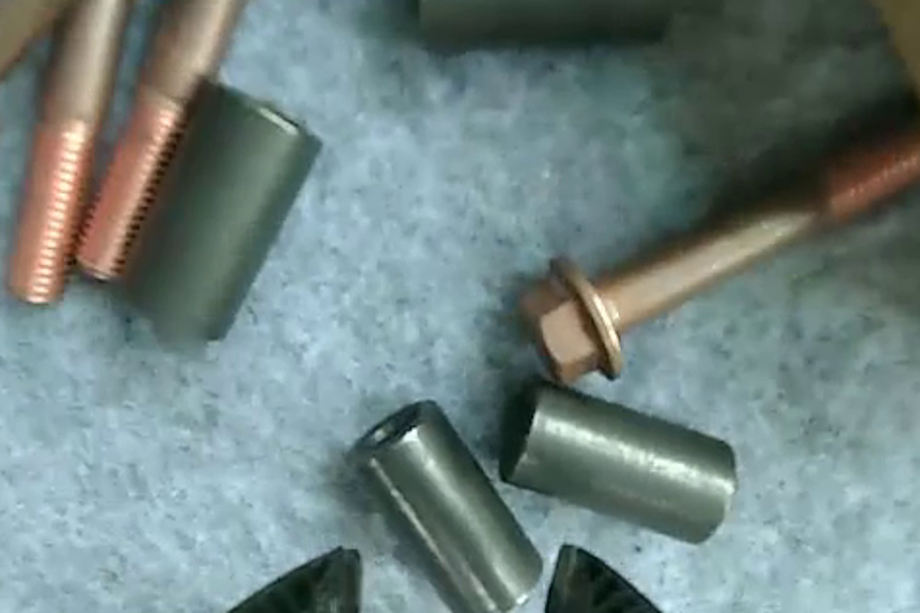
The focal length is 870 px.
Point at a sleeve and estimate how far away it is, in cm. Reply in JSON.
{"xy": [449, 511], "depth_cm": 13.8}
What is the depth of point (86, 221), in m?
0.133
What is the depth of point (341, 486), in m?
0.151
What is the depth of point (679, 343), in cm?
14.4
